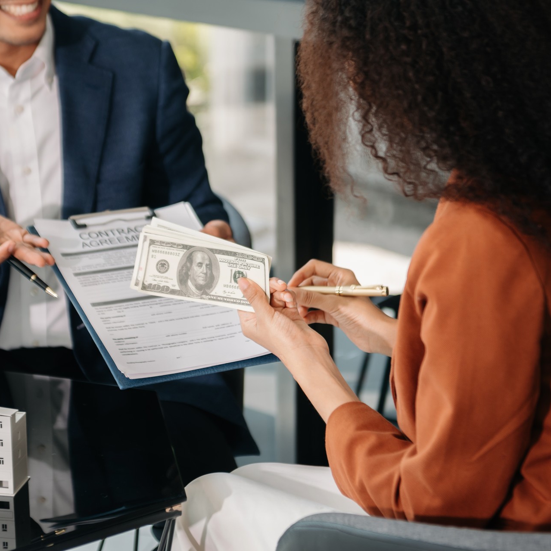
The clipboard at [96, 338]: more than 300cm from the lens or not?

no

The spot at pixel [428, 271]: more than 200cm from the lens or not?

no

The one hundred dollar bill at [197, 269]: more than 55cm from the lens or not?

yes

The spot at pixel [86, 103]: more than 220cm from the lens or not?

no

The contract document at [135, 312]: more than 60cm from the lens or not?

yes

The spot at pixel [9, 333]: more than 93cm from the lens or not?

yes

